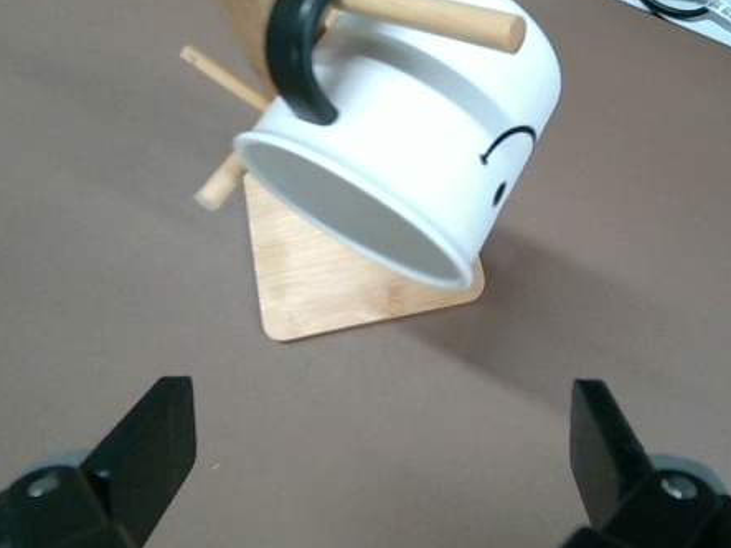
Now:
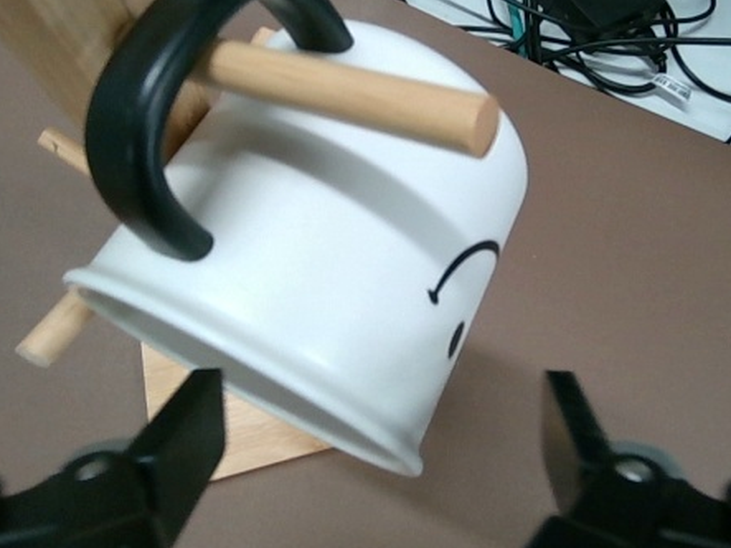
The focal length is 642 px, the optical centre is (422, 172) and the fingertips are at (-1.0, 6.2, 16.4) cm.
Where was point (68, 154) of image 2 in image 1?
[203, 65]
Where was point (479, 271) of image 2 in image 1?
[519, 148]
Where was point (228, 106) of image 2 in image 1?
[346, 23]
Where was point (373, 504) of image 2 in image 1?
[438, 361]
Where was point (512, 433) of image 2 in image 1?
[557, 312]
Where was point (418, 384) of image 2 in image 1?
[472, 216]
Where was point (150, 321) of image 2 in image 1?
[300, 164]
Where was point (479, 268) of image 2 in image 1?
[519, 145]
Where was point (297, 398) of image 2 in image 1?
[393, 215]
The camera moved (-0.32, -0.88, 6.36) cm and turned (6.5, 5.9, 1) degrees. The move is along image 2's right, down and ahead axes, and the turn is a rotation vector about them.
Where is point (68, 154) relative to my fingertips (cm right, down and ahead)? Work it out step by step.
Match in image 1: (203, 65)
Lens distortion: small
Corrected for the turn = (203, 65) rotated by (-6.5, -5.9, -1) degrees = (128, 140)
Shift in x = 128 − 68 = 60 px
Pixels from centre = 128 − 422 = -294 px
Depth = (focal length × move right − pixels from centre × move ahead) / shift = (642 × (-0.32) − (-294) × 6.36) / 60 = (-205.44 − (-1869.84)) / 60 = 1664.4 / 60 = 27.7 cm
Right of the camera = (x − centre x) × depth / focal length = (68 − 422) × 27.7 / 642 = -15.3 cm
Down from the camera = (y − centre y) × depth / focal length = (154 − 172) × 27.7 / 642 = -0.8 cm
Offset = (right, down, depth) − fingertips = (-15.3, -0.8, 27.7) − (-1.0, 6.2, 16.4) = (-14.3, -7.0, 11.3) cm
Between the fingers? no
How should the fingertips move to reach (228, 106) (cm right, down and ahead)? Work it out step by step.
Match in image 1: (346, 23)
Lens distortion: small
Corrected for the turn = (346, 23) rotated by (-6.5, -5.9, -1) degrees = (278, 98)
Shift in x = 278 − 228 = 50 px
Pixels from centre = 278 − 422 = -144 px
Depth = (focal length × move right − pixels from centre × move ahead) / shift = (642 × (-0.32) − (-144) × 6.36) / 50 = (-205.44 − (-915.84)) / 50 = 710.4 / 50 = 14.2 cm
Right of the camera = (x − centre x) × depth / focal length = (228 − 422) × 14.2 / 642 = -4.3 cm
Down from the camera = (y − centre y) × depth / focal length = (106 − 172) × 14.2 / 642 = -1.5 cm
Offset = (right, down, depth) − fingertips = (-4.3, -1.5, 14.2) − (-1.0, 6.2, 16.4) = (-3.3, -7.7, -2.2) cm
Between the fingers? no
